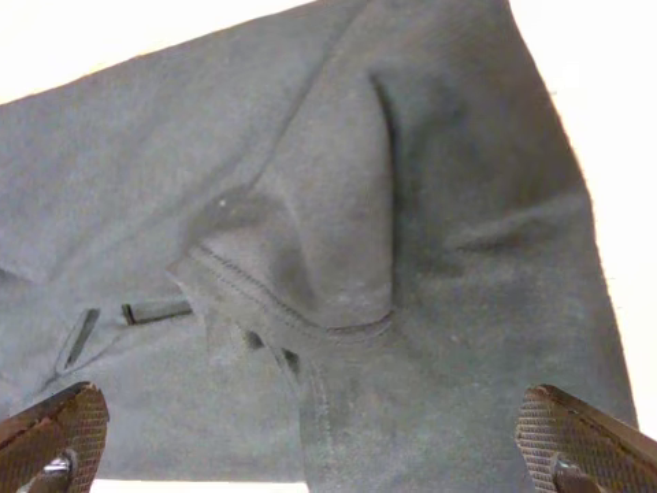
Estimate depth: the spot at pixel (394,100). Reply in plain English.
The spot at pixel (394,100) has a depth from the camera of 6.9 in.

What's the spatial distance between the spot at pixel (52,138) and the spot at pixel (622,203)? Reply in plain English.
The Euclidean distance from the spot at pixel (52,138) to the spot at pixel (622,203) measures 10.7 in.

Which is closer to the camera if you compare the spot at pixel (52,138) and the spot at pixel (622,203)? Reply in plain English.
Comparing the spot at pixel (52,138) and the spot at pixel (622,203), the smaller distance from the camera belongs to the spot at pixel (622,203).

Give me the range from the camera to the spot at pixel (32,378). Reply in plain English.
The estimated depth of the spot at pixel (32,378) from the camera is 11.4 in.

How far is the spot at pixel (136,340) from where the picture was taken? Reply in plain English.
The spot at pixel (136,340) has a depth from the camera of 10.3 in.

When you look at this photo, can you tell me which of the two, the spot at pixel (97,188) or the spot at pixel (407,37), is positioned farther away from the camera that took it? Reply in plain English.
Of the spot at pixel (97,188) and the spot at pixel (407,37), the more remote from the camera is the spot at pixel (97,188).

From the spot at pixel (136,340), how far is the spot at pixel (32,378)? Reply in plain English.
The distance from the spot at pixel (136,340) to the spot at pixel (32,378) is 3.8 in.

